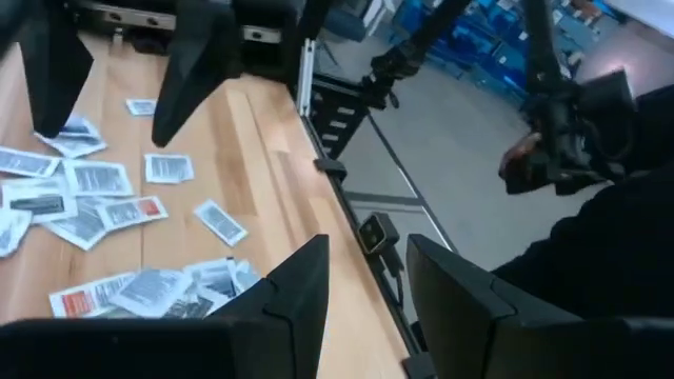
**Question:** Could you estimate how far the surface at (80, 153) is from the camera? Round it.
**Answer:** about 0.37 metres

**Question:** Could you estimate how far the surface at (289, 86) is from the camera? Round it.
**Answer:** about 0.72 metres

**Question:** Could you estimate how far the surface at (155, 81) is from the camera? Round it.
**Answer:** about 0.53 metres

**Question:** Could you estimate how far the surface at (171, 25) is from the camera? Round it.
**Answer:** about 0.20 metres

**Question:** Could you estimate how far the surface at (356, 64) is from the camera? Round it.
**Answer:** about 3.14 metres

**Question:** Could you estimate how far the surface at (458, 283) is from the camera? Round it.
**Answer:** about 0.07 metres

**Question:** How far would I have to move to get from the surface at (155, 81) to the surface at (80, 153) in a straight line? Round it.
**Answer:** about 0.20 metres

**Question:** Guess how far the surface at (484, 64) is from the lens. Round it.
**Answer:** about 5.00 metres

